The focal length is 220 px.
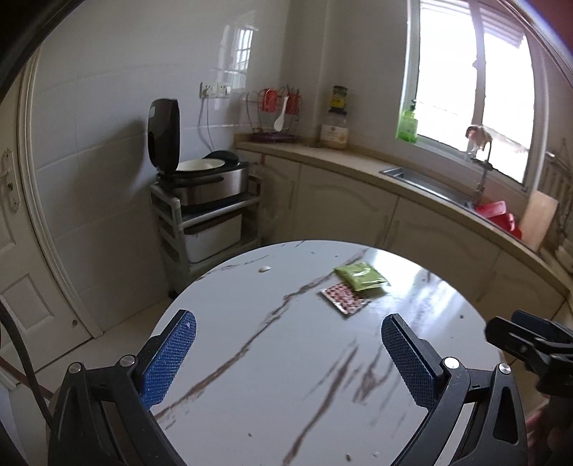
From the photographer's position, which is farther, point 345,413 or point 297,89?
point 297,89

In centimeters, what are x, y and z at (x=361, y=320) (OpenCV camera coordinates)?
(12.7, 11.3, 36.9)

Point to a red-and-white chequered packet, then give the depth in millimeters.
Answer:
(345,298), 410 millimeters

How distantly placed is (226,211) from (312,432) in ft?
3.242

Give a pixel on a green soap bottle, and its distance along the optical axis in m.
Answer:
(407, 125), 1.158 m

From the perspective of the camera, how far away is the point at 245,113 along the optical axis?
1.227m

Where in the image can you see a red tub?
(498, 215)

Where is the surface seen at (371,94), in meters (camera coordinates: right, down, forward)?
(0.554, -1.009, 1.175)

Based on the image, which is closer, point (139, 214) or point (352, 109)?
point (139, 214)

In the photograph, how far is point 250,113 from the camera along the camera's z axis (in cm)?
123.7

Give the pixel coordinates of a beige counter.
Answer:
(356, 158)

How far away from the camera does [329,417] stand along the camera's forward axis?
23.0 centimetres

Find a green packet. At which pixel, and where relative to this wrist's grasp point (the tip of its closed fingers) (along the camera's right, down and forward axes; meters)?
(360,275), offset (0.151, 0.011, 0.324)

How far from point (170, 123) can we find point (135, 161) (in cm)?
30.3

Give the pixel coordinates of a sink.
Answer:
[423,181]

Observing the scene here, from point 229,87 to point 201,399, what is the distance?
1.404 meters

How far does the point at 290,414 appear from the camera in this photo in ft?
0.762

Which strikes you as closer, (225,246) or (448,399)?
(448,399)

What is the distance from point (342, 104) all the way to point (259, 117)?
54.5 cm

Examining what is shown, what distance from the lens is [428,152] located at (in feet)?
3.694

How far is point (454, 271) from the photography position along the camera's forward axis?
2.504 feet

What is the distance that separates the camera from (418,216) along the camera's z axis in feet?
2.625

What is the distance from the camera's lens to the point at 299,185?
112.2 cm
